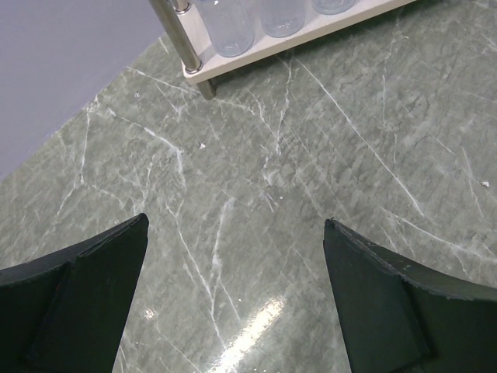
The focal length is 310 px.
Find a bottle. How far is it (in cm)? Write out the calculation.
Position in the image: (230, 30)
Edge pixels: (207, 31), (247, 15)
Apparent span = sqrt((247 - 207)^2 + (31 - 15)^2) = 43 px
Real span: about 6.1 cm
Depth = focal length * real span / apparent span = 310 * 6.1 / 43 = 44.0 cm
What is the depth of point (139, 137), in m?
0.53
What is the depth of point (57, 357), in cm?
8.1
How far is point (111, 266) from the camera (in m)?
0.11
